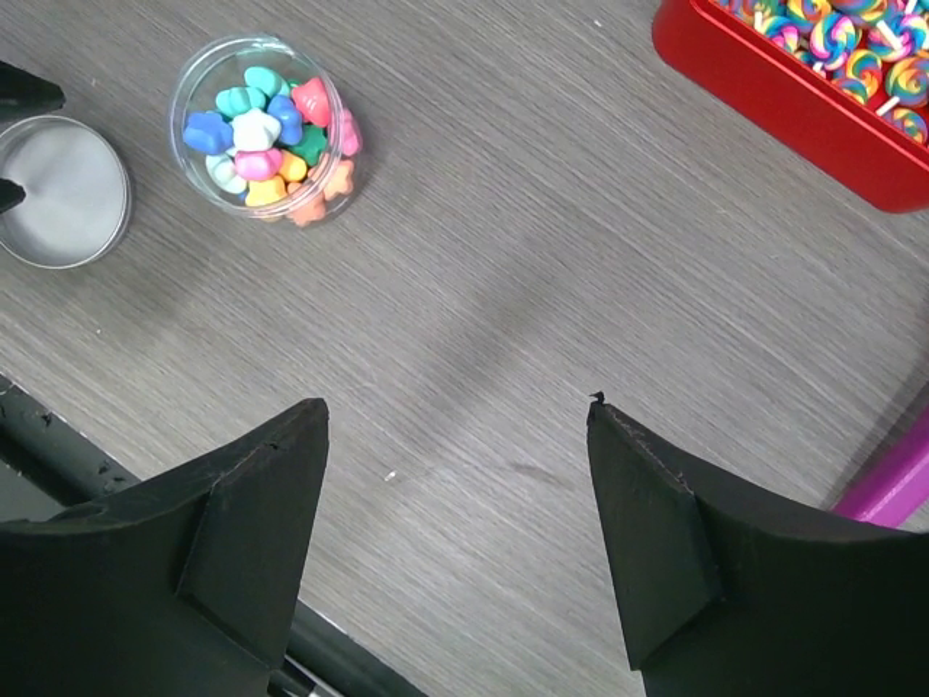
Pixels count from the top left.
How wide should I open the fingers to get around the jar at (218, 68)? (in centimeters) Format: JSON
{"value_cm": 9.1}
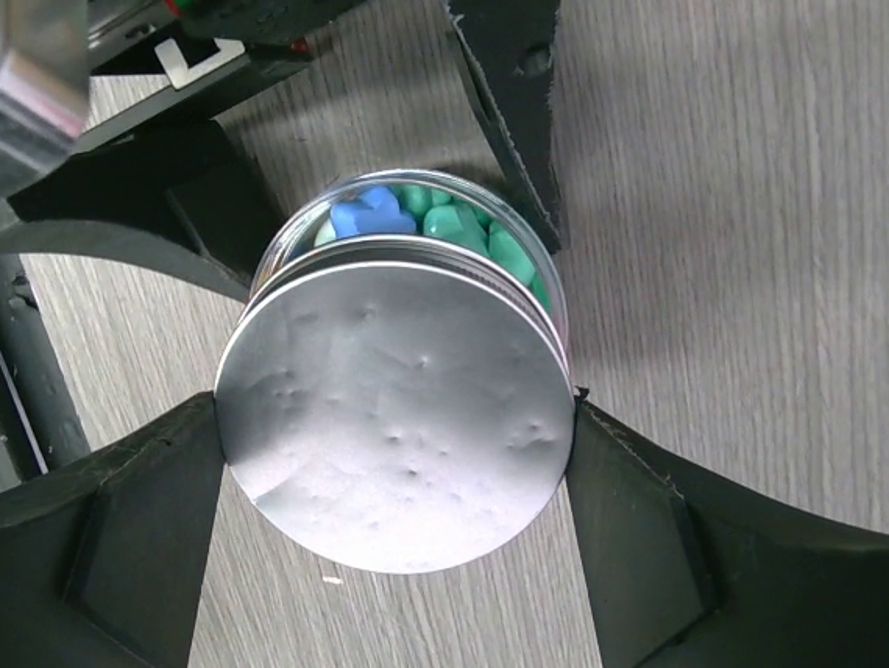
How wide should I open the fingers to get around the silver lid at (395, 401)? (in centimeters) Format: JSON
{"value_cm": 7.9}
